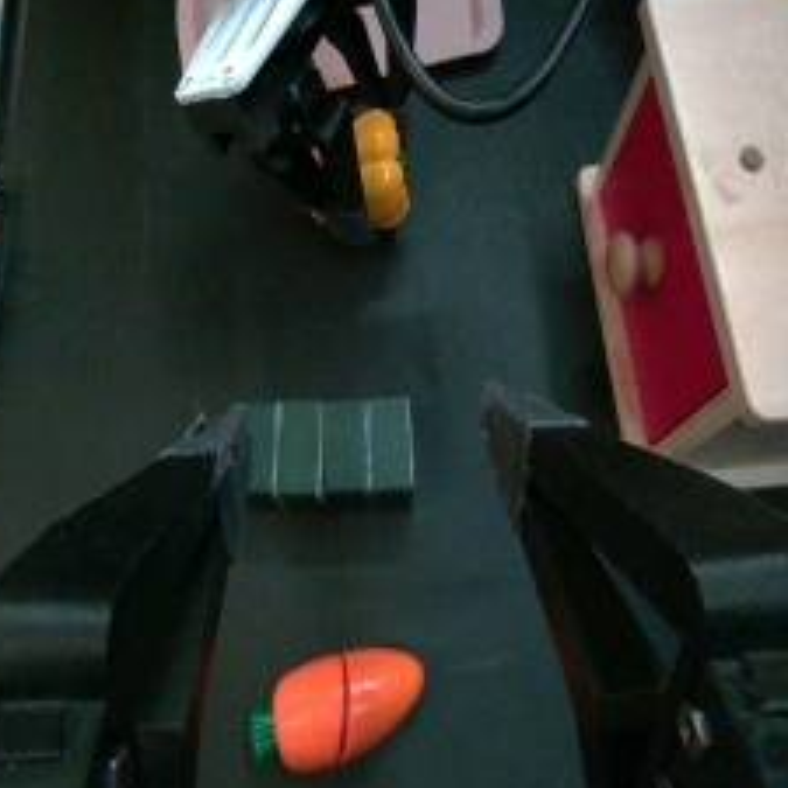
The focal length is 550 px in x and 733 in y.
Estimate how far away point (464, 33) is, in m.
0.373
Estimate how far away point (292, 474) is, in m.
0.267
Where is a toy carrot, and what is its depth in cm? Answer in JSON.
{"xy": [341, 705], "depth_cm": 24.1}
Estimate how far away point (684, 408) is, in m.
0.242
